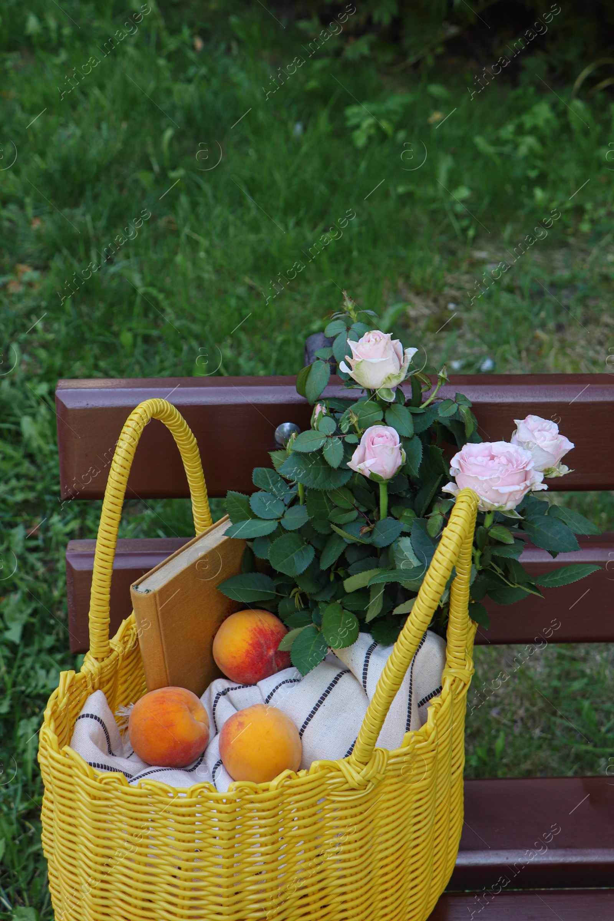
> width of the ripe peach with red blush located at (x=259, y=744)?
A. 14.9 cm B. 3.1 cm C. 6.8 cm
C. 6.8 cm
